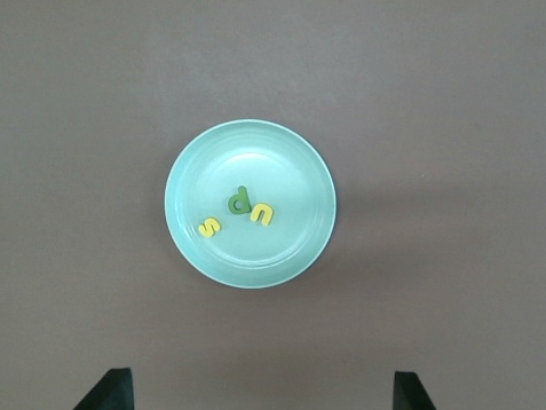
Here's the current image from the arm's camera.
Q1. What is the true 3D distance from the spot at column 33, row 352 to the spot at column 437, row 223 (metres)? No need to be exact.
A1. ~0.54 m

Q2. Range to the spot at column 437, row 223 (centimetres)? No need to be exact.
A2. ~53 cm

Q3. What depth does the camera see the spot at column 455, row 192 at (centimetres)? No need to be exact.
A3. ~52 cm

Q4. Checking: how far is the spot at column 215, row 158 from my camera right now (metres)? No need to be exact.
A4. ~0.53 m

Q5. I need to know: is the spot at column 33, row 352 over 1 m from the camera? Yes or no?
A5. no

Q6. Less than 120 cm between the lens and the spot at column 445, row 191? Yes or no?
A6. yes

